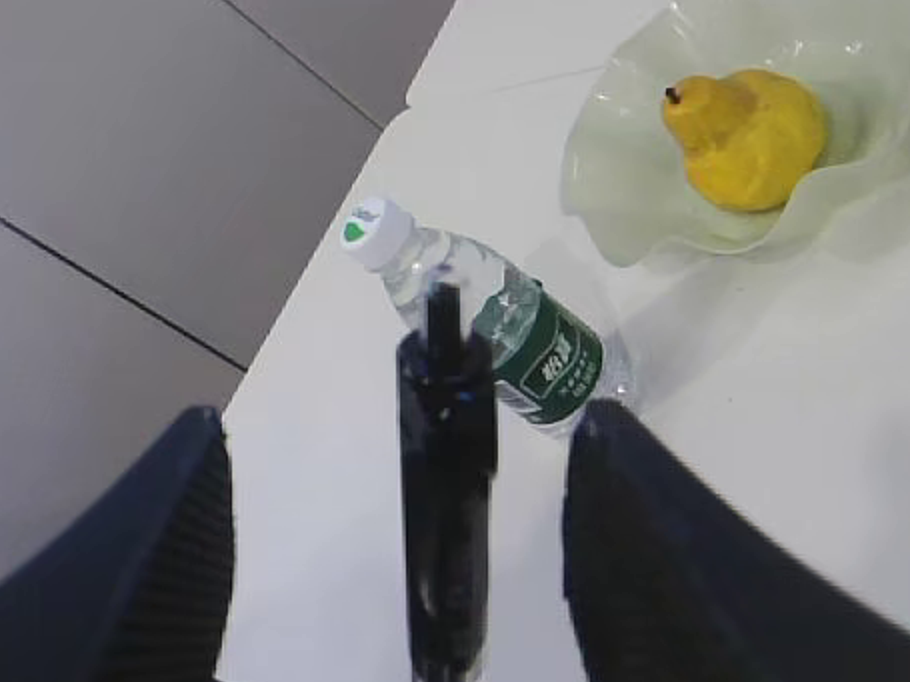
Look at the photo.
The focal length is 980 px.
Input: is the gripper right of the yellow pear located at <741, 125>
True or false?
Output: false
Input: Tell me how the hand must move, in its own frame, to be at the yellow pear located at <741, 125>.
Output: 182 mm to the right; 85 mm down; 365 mm forward
